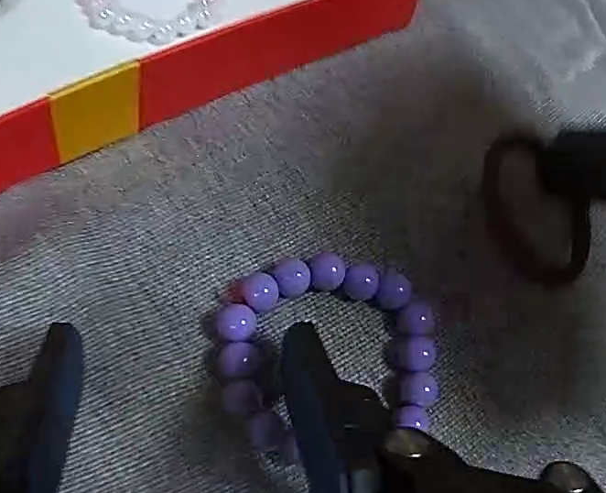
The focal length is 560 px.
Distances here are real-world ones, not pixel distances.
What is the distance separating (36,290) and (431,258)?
108 mm

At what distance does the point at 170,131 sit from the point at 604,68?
0.660 feet

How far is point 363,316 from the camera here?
0.481ft

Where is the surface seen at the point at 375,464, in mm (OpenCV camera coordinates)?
(12, 33, 81)

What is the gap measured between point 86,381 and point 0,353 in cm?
2.4

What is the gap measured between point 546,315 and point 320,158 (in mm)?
84

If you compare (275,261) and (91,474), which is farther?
(275,261)

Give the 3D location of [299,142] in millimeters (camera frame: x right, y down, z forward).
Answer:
(-1, -31, 169)

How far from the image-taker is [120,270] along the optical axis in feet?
0.456

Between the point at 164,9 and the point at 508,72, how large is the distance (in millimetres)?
135

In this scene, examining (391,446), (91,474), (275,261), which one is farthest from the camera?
(275,261)

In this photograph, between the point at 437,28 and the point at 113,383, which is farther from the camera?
the point at 437,28

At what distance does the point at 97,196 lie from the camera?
14.8 centimetres

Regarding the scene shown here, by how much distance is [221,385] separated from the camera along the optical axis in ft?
0.431

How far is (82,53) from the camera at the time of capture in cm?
16.9

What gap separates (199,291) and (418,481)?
81 millimetres

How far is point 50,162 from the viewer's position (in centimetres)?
14.6

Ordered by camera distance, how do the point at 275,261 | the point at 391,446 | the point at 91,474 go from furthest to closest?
the point at 275,261 → the point at 91,474 → the point at 391,446

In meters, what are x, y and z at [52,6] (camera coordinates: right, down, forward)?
(-0.089, -0.088, 0.177)

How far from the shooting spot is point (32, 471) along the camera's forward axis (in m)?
0.073

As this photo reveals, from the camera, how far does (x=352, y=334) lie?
0.473 ft

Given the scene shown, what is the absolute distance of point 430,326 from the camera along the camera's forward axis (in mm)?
147

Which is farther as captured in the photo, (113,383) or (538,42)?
(538,42)
